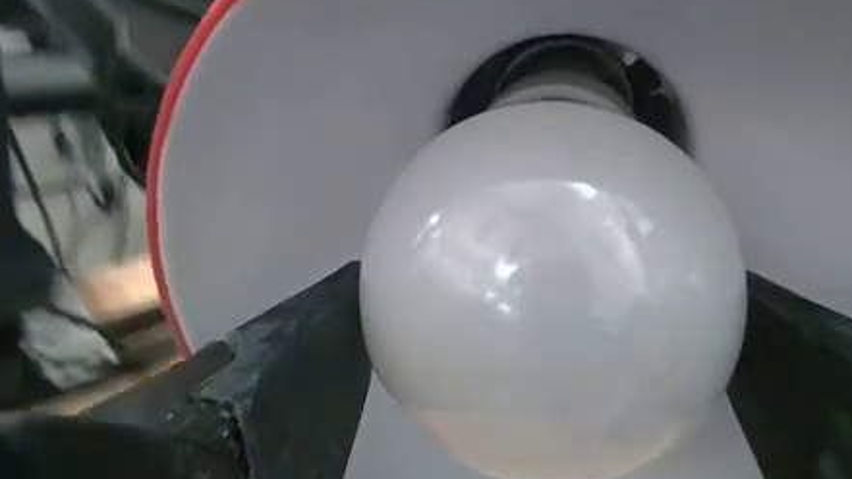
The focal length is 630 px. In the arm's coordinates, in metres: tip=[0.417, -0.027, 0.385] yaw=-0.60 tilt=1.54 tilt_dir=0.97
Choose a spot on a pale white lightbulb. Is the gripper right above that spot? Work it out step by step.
Pale white lightbulb: at (549, 290)
Spot straight below the gripper: (546, 293)
Offset right in the picture ≈ -0.004 m
Offset up in the picture ≈ -0.026 m
Picture right, in the arm's axes = (cos(yaw), sin(yaw)) = (cos(-0.60), sin(-0.60)) = (0.825, -0.565)
Picture up, in the arm's axes = (-sin(yaw), cos(yaw)) = (0.565, 0.825)
Move = offset right · picture right + offset up · picture up = -0.004 · (0.825, -0.565) + (-0.026) · (0.565, 0.825) = (-0.018, -0.019) m
Goal = tip + move = (0.417, -0.027) + (-0.018, -0.019) = (0.399, -0.046) m
Length of the move = √((-0.018)² + (-0.019)²) = 0.026 m
Lined up (within 0.02 m)? 0.026 ≥ 0.02, so no
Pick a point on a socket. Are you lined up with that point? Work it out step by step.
Socket: at (567, 66)
Spot straight below the gripper: (546, 293)
Offset right in the picture ≈ 0.001 m
Offset up in the picture ≈ 0.021 m
Picture right, in the arm's axes = (cos(yaw), sin(yaw)) = (cos(-0.60), sin(-0.60)) = (0.825, -0.565)
Picture up, in the arm's axes = (-sin(yaw), cos(yaw)) = (0.565, 0.825)
Move = offset right · picture right + offset up · picture up = 0.001 · (0.825, -0.565) + 0.021 · (0.565, 0.825) = (0.013, 0.017) m
Goal = tip + move = (0.417, -0.027) + (0.013, 0.017) = (0.430, -0.010) m
Length of the move = √(0.013² + 0.017²) = 0.021 m
Lined up (within 0.02 m)? 0.021 ≥ 0.02, so no
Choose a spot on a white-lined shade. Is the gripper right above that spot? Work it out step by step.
White-lined shade: at (847, 107)
Spot straight below the gripper: (546, 293)
Offset right in the picture ≈ 0.047 m
Offset up in the picture ≈ 0.006 m
Picture right, in the arm's axes = (cos(yaw), sin(yaw)) = (cos(-0.60), sin(-0.60)) = (0.825, -0.565)
Picture up, in the arm's axes = (-sin(yaw), cos(yaw)) = (0.565, 0.825)
Move = offset right · picture right + offset up · picture up = 0.047 · (0.825, -0.565) + 0.006 · (0.565, 0.825) = (0.042, -0.022) m
Goal = tip + move = (0.417, -0.027) + (0.042, -0.022) = (0.459, -0.049) m
Length of the move = √(0.042² + (-0.022)²) = 0.047 m
Lined up (within 0.02 m)? 0.047 ≥ 0.02, so no
